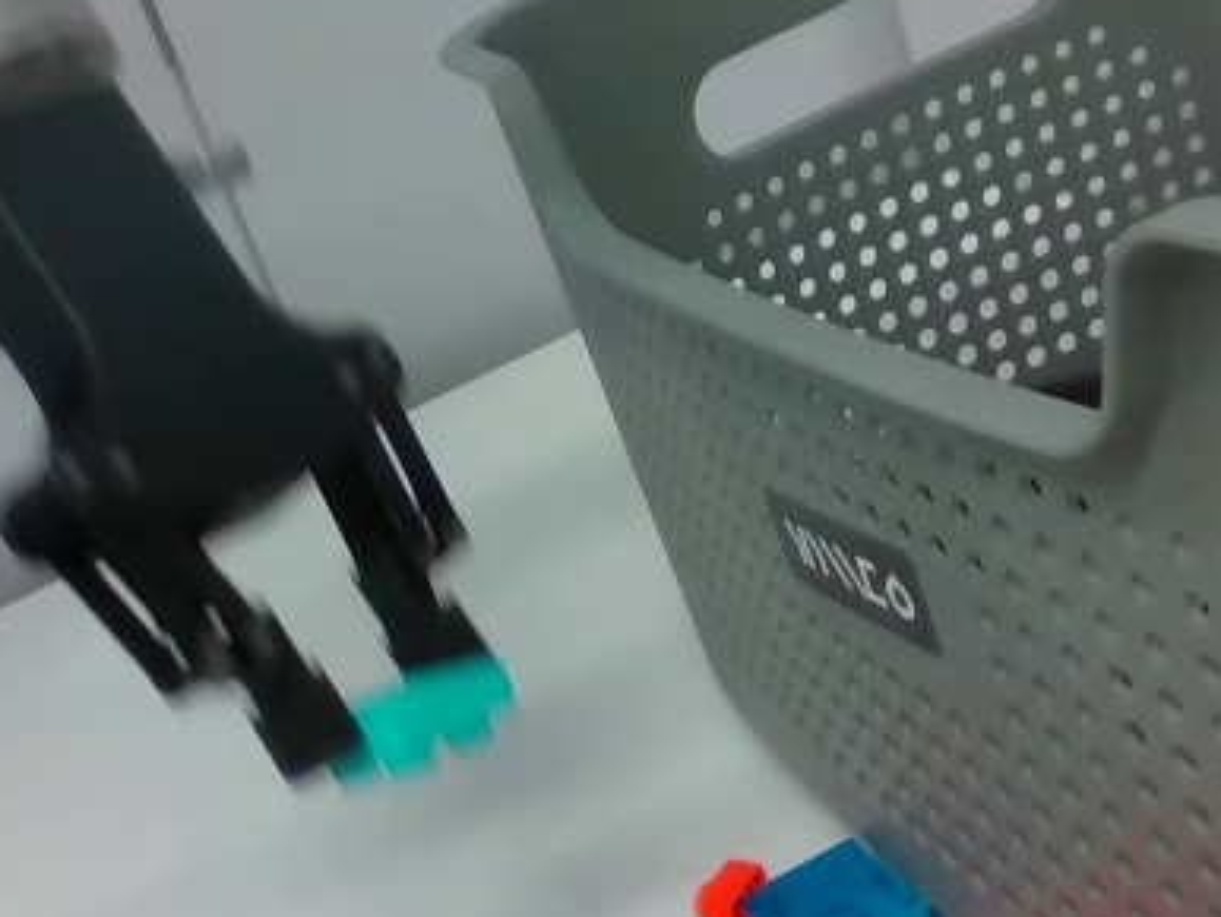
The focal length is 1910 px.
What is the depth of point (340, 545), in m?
0.733
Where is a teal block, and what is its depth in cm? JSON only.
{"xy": [431, 719], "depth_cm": 40.9}
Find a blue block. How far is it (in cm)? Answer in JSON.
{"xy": [842, 912], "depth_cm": 41.9}
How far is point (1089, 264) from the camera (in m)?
0.563
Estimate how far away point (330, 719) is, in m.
0.396
